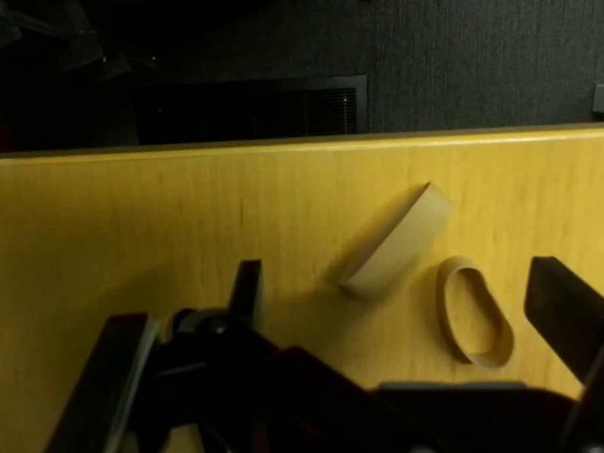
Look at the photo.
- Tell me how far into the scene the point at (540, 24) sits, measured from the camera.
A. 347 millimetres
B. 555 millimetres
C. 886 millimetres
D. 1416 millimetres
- C. 886 millimetres
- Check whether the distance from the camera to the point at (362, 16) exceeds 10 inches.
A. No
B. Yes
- B. Yes
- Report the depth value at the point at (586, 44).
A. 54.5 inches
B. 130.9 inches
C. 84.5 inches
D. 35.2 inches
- D. 35.2 inches
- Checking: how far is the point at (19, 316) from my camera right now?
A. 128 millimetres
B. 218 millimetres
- B. 218 millimetres
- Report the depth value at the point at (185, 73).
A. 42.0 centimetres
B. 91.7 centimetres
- B. 91.7 centimetres
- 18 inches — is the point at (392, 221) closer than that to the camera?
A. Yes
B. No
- A. Yes
